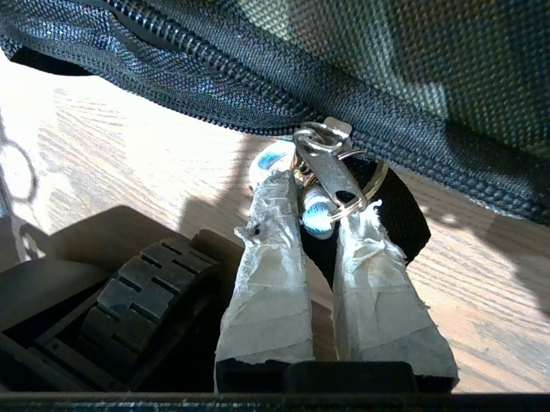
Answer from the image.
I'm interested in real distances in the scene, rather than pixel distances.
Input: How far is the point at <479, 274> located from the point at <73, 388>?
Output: 28.8 cm.
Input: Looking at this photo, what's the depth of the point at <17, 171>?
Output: 47.5 cm.
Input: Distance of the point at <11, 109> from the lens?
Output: 42.2 cm.
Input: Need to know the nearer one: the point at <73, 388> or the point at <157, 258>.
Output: The point at <73, 388>.
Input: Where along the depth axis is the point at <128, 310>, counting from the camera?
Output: 27.9 cm.
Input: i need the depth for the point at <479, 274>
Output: 26.5 cm.
